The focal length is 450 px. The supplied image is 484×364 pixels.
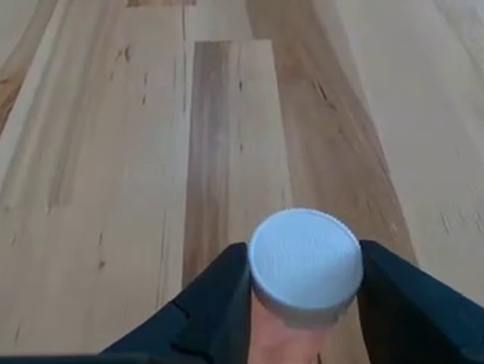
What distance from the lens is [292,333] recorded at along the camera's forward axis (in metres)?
0.099

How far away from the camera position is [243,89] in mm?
229

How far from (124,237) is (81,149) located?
0.177ft

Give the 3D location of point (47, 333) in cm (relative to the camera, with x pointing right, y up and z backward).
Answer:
(-6.4, -5.0, -15.2)

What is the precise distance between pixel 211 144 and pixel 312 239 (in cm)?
11.3

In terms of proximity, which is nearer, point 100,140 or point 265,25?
point 100,140

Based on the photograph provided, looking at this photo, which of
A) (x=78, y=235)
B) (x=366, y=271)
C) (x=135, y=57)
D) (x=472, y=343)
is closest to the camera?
(x=472, y=343)

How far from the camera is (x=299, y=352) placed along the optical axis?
11.5cm

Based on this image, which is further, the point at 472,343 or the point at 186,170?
the point at 186,170

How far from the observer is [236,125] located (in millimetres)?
212

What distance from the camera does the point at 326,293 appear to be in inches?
3.59

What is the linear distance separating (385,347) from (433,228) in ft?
0.341

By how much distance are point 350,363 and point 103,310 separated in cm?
8.5

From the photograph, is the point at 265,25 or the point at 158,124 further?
the point at 265,25

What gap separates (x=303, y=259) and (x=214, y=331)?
36 millimetres

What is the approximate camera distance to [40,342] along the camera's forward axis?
0.150 meters

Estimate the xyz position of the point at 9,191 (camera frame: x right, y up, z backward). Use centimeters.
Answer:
(-9.7, -0.4, -19.1)

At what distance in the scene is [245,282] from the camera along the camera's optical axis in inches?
3.45

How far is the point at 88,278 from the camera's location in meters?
0.164

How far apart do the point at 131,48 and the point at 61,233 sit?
0.400 feet

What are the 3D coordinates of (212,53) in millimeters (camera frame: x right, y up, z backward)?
(-16, 71, -249)

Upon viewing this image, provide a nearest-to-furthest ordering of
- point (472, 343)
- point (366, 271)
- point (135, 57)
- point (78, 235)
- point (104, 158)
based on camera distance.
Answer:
point (472, 343), point (366, 271), point (78, 235), point (104, 158), point (135, 57)

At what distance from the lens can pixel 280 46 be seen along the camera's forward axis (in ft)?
0.826
